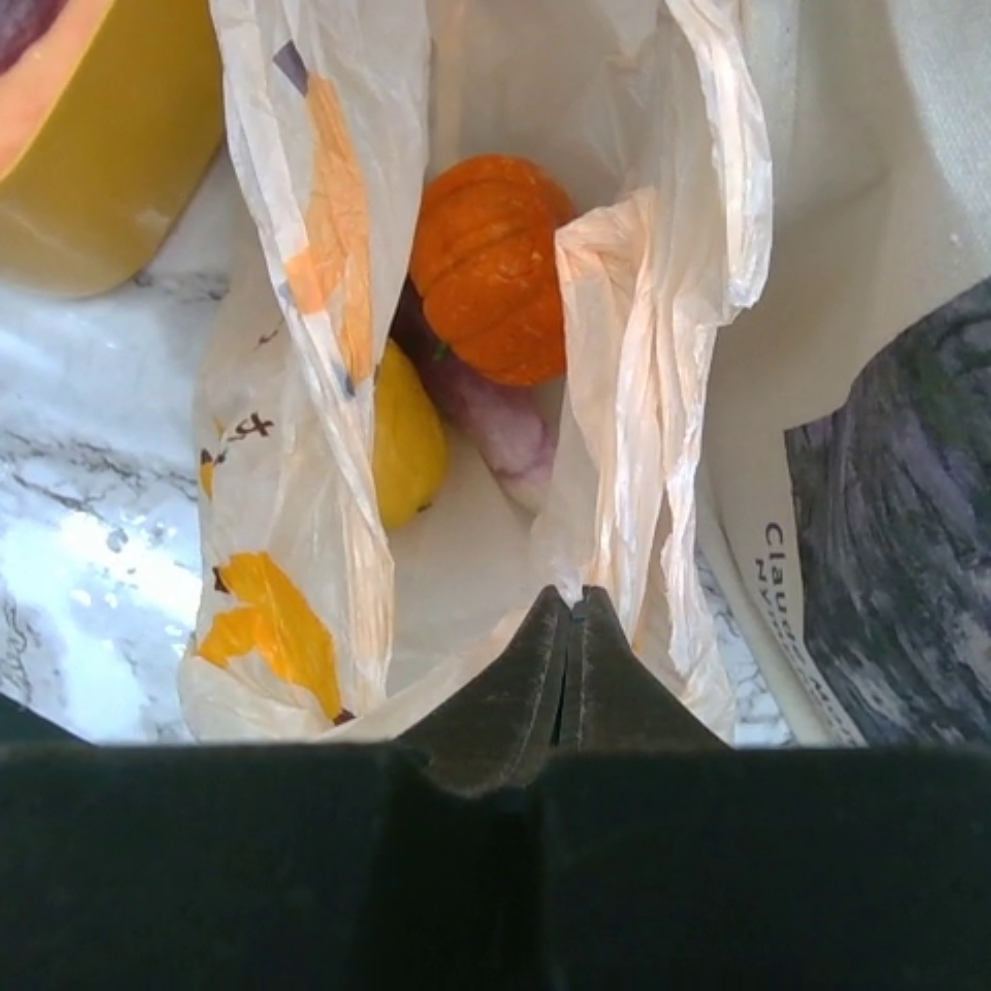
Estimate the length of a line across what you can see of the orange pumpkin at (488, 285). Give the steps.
True span: about 7.6 cm
Opposite edges: (484, 375), (496, 154)
Apparent span = sqrt((496 - 484)^2 + (375 - 154)^2) = 221 px
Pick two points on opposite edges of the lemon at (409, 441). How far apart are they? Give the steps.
True span: about 6.0 cm
Opposite edges: (409, 362), (409, 519)
Apparent span = 519 - 362 = 157 px
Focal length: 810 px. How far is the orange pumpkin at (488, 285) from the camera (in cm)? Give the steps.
Depth = focal length * true span / apparent span = 810 * 7.6 / 221 = 27.9 cm
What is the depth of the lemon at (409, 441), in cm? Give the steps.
Depth = focal length * true span / apparent span = 810 * 6.0 / 157 = 31.0 cm
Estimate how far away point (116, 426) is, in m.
0.332
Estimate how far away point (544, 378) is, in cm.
30.2
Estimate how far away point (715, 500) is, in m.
0.346
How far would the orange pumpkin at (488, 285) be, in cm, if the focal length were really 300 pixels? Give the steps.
Depth = focal length * true span / apparent span = 300 * 7.6 / 221 = 10.3 cm
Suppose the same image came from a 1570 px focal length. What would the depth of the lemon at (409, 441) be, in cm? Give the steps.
Depth = focal length * true span / apparent span = 1570 * 6.0 / 157 = 60.0 cm
